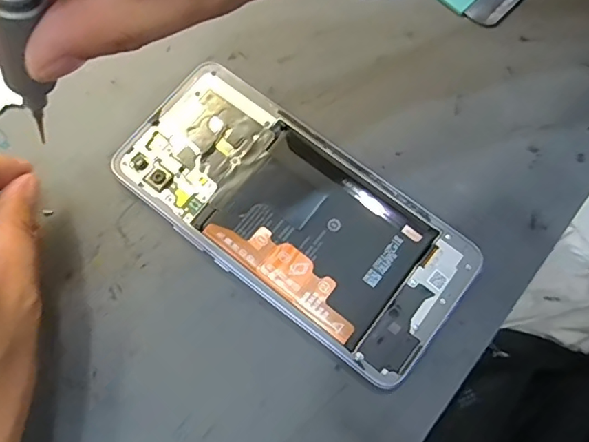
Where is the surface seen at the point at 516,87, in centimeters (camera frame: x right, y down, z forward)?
(10.9, -6.5, 24.4)

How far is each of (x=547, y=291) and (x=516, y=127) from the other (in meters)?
0.315

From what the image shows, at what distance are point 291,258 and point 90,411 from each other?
0.104 meters

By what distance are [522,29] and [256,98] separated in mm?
140

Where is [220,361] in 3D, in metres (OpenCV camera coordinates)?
(-0.031, 0.060, 0.214)

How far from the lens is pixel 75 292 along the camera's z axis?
22.2 cm

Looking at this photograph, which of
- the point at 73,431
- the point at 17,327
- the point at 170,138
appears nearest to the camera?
the point at 17,327

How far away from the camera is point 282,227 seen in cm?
22.0

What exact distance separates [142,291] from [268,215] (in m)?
0.065

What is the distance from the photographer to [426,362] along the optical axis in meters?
0.211

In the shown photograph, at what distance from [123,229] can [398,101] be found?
0.143 metres

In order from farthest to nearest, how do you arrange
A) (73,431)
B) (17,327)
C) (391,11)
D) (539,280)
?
(539,280)
(391,11)
(73,431)
(17,327)

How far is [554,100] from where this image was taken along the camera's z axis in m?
0.242

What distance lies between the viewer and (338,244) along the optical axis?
0.217 m

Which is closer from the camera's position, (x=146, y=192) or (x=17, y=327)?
(x=17, y=327)

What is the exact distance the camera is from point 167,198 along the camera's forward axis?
22.6cm

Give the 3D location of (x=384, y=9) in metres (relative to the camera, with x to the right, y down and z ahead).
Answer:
(0.046, -0.108, 0.256)

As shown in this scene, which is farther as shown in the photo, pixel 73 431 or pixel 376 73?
pixel 376 73

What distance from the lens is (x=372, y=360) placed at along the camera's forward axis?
0.204m

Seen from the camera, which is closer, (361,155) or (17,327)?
(17,327)

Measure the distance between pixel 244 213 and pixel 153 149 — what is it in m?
0.054

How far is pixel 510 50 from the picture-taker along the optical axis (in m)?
0.251

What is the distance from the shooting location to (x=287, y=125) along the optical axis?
0.768ft
